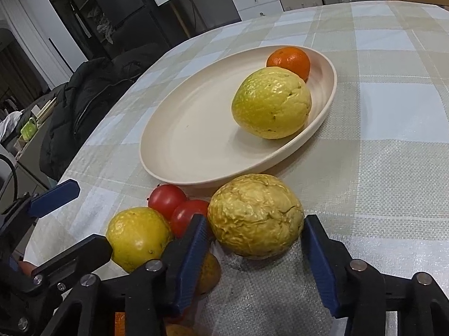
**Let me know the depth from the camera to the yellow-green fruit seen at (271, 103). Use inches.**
5.8

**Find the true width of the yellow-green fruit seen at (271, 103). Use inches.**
2.0

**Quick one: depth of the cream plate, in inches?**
9.0

